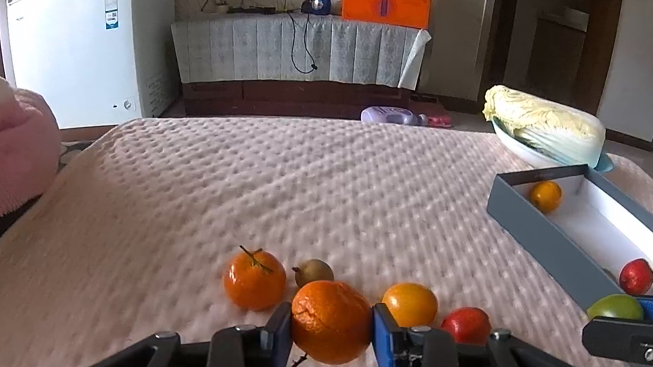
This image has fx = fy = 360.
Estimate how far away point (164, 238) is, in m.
0.276
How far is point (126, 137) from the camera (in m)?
0.424
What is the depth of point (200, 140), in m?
0.424
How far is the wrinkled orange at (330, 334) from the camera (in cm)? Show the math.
Actual size ≈ 3.4 cm
Opposite edges: (330, 364), (332, 281)
Size in the image = √((332 - 330)² + (364 - 281)²) = 83 px
Depth = focal length · actual size / size in the image = 360 · 3.4 / 83 = 14.7 cm
